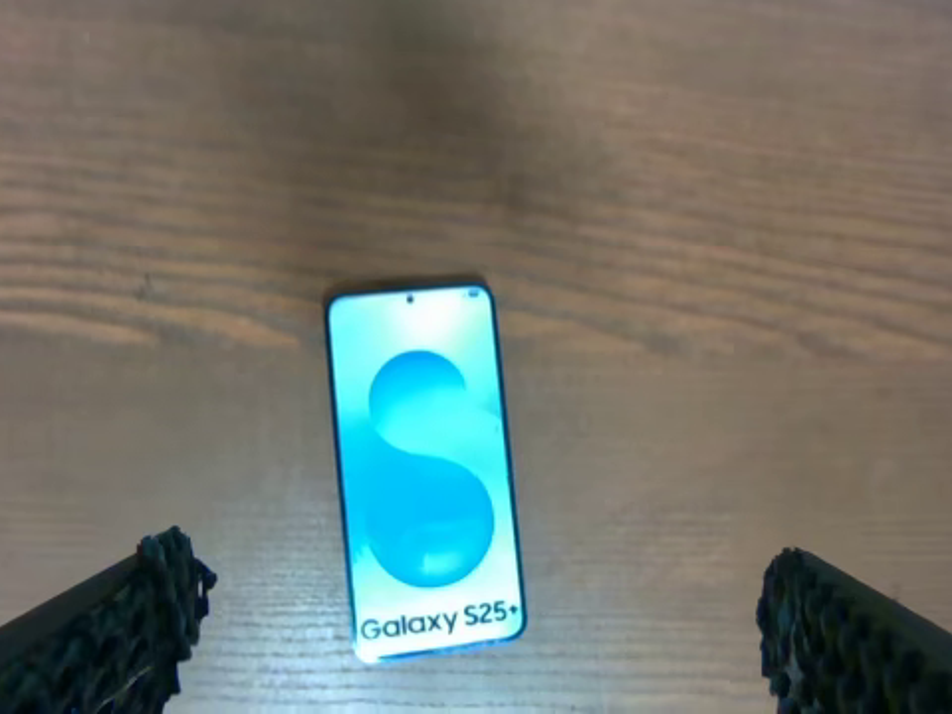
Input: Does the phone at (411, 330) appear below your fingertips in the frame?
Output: no
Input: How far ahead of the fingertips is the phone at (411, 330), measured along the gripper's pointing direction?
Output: about 7.5 inches
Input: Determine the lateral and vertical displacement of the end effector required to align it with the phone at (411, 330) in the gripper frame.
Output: 1.2 inches to the left, then 1.6 inches down
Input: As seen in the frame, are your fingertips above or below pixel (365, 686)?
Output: above
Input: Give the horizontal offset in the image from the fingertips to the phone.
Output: 1.2 inches to the left
